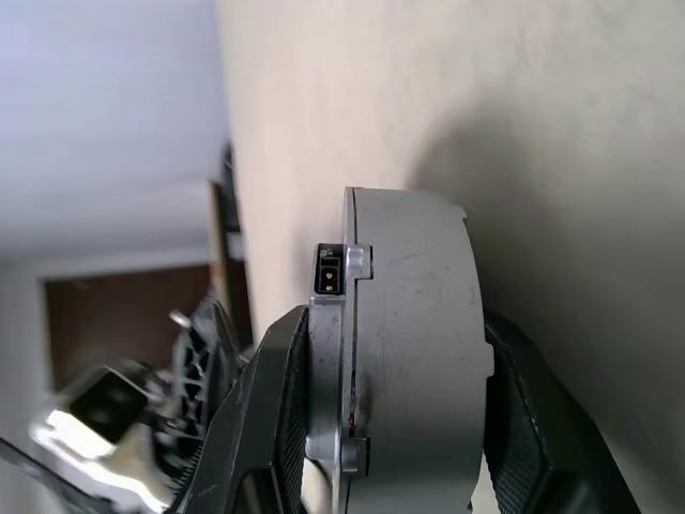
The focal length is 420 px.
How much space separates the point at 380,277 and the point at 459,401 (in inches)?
0.96

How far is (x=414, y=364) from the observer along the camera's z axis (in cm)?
6.9

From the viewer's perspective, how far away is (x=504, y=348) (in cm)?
7.4

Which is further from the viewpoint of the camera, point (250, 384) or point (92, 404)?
point (92, 404)

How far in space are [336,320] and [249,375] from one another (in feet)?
0.062

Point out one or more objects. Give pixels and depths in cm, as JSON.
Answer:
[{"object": "lid", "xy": [331, 353], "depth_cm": 7.9}]

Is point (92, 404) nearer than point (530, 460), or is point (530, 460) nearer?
point (530, 460)

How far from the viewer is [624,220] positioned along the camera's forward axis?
0.236 feet

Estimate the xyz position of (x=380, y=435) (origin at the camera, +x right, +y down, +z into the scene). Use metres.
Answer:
(0.007, 0.029, 0.068)

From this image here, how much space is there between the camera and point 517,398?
66 mm

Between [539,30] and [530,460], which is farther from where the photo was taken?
[539,30]

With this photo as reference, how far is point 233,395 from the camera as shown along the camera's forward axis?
0.071 m

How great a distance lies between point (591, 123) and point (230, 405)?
0.264ft

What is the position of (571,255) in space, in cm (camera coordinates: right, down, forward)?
(4.7, 0.0, 8.4)

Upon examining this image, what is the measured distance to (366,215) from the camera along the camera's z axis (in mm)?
88

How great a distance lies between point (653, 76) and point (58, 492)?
0.296 meters

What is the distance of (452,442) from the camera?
6.9cm

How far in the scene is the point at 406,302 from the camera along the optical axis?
73 millimetres
